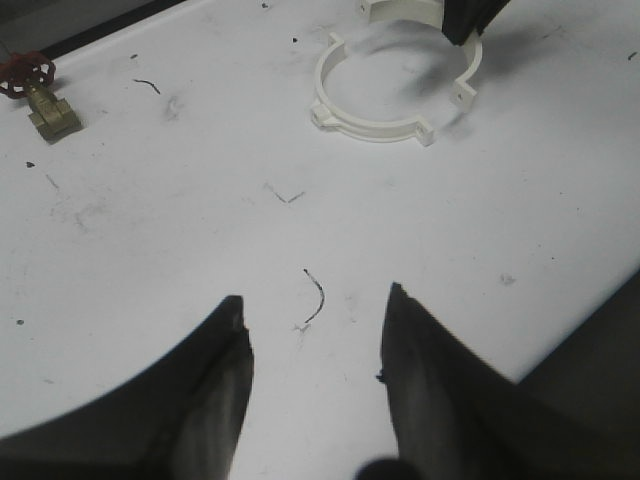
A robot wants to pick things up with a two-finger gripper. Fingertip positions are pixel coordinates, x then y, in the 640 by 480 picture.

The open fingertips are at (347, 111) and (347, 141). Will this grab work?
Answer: Yes

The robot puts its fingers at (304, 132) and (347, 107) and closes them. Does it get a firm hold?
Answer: Yes

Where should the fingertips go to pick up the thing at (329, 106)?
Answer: [[305, 127], [343, 107]]

